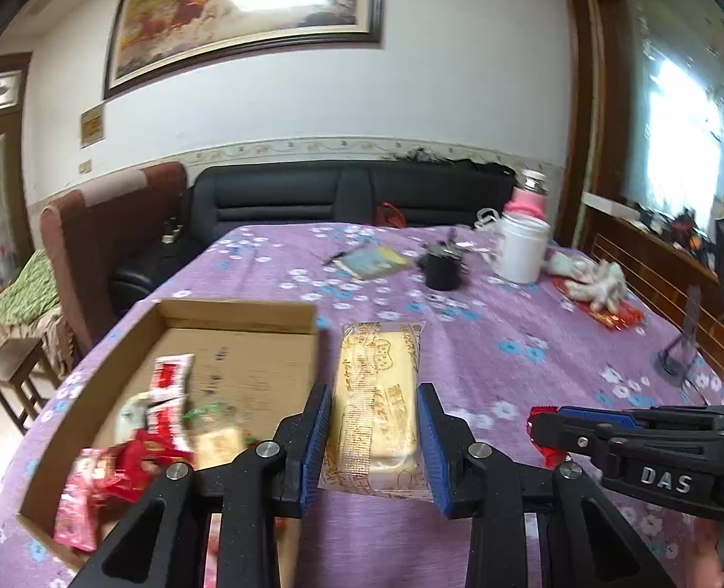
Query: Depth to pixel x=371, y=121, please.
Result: 150.9 cm
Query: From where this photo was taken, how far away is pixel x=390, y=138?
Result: 155.0 cm
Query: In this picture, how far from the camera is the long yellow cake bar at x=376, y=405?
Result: 11.6 cm
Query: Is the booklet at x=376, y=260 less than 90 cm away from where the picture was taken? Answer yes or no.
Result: Yes
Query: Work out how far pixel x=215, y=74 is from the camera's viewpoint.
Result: 132.8 cm
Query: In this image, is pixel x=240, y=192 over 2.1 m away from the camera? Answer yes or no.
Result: No
